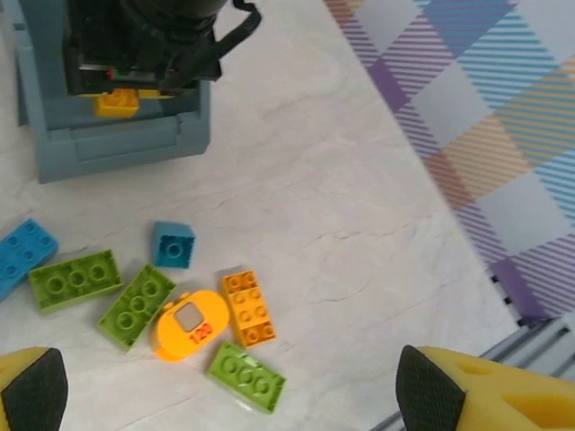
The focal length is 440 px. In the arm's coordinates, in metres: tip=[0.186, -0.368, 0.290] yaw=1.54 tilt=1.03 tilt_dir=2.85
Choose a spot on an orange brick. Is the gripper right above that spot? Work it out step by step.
Orange brick: pixel (250, 306)
Going straight down, the gripper lands at: (83, 428)
Offset right in the image ≈ 0.123 m
Offset up in the image ≈ 0.095 m
Image right, in the arm's axes = (cos(yaw), sin(yaw)) = (cos(1.54), sin(1.54)) = (0.031, 1.000)
Image up, in the arm's axes = (-sin(yaw), cos(yaw)) = (-1.000, 0.031)
Move = offset right · image right + offset up · image up = 0.123 · (0.031, 1.000) + 0.095 · (-1.000, 0.031) = (-0.091, 0.126) m
Goal = tip + move = (0.186, -0.368) + (-0.091, 0.126) = (0.095, -0.242) m
Length of the move = √((-0.091)² + 0.126²) = 0.155 m
Lined up (within 0.02 m)? 0.155 ≥ 0.02, so no
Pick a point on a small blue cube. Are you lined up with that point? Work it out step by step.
Small blue cube: pixel (173, 244)
Going straight down, the gripper lands at: (83, 428)
Offset right in the image ≈ 0.051 m
Offset up in the image ≈ 0.141 m
Image right, in the arm's axes = (cos(yaw), sin(yaw)) = (cos(1.54), sin(1.54)) = (0.031, 1.000)
Image up, in the arm's axes = (-sin(yaw), cos(yaw)) = (-1.000, 0.031)
Move = offset right · image right + offset up · image up = 0.051 · (0.031, 1.000) + 0.141 · (-1.000, 0.031) = (-0.139, 0.055) m
Goal = tip + move = (0.186, -0.368) + (-0.139, 0.055) = (0.047, -0.313) m
Length of the move = √((-0.139)² + 0.055²) = 0.149 m
Lined up (within 0.02 m)? 0.149 ≥ 0.02, so no
